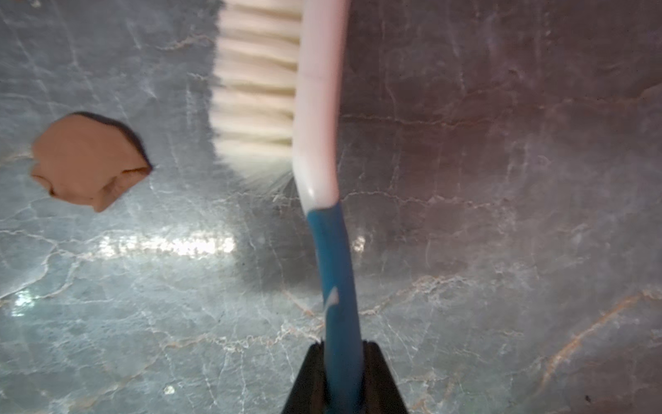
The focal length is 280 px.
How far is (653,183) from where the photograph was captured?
13.8cm

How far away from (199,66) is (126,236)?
6.7 cm

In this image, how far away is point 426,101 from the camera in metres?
0.111

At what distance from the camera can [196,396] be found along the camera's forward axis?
13.7cm

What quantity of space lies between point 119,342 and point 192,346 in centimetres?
2.9

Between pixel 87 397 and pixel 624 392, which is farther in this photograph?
pixel 624 392

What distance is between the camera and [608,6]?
0.109m

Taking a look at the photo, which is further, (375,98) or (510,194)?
(510,194)

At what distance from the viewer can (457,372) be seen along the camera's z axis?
0.515 feet

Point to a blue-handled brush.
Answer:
(337,267)

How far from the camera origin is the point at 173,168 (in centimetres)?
10.6

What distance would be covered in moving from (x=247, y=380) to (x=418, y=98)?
0.471 feet

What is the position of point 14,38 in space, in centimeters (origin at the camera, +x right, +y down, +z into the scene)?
(-9.8, -4.9, 8.9)

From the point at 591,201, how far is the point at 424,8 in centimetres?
12.3

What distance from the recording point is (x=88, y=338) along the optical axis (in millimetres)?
121

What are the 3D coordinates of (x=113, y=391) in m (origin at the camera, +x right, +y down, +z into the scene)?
(-0.097, 0.077, 0.130)

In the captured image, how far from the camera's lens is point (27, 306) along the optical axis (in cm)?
11.4
